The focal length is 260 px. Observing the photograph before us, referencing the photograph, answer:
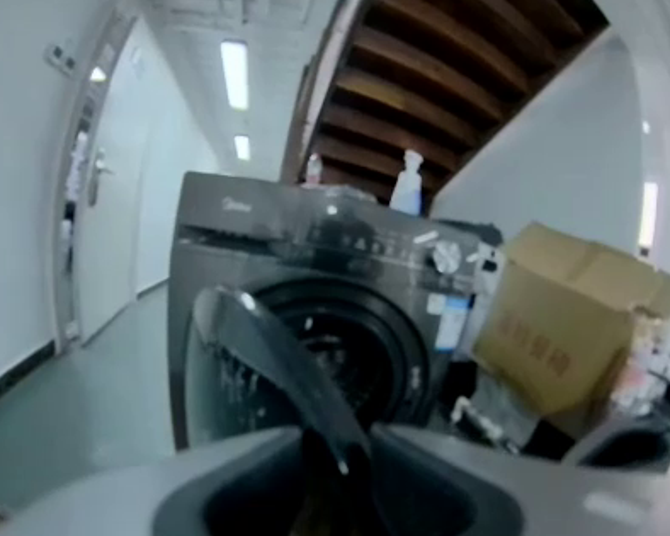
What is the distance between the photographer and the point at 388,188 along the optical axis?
2319mm

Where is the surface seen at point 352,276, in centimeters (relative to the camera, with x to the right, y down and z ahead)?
(3.0, 1.4, 43.4)

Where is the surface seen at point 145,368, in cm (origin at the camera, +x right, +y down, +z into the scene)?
(-99.2, 49.5, 107.8)

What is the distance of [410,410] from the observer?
0.508 metres

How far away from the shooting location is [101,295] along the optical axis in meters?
1.317

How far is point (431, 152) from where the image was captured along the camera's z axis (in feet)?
6.226

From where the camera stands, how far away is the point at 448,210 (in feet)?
7.146

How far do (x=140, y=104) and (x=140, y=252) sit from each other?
3.908ft

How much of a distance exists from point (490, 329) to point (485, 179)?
1389mm

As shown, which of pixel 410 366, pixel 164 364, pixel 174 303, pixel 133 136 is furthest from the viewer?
pixel 133 136

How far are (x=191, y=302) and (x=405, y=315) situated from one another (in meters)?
0.384

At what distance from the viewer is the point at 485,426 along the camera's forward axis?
2.903ft

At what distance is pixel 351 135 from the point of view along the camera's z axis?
5.913ft

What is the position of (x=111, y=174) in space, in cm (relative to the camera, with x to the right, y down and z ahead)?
(-136.6, -62.4, 126.2)

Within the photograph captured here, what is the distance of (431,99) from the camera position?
158.3 cm

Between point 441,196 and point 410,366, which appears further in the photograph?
point 441,196

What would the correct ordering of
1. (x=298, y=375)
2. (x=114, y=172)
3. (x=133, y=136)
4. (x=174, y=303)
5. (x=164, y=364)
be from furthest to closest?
(x=133, y=136) > (x=114, y=172) > (x=164, y=364) > (x=174, y=303) > (x=298, y=375)

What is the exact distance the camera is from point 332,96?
1.571 m

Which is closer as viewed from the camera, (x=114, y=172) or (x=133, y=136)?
(x=114, y=172)

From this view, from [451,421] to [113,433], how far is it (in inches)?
58.71

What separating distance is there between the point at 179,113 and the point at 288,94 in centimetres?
118.5

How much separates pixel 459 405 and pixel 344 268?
107.1 cm

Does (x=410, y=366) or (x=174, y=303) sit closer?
(x=174, y=303)
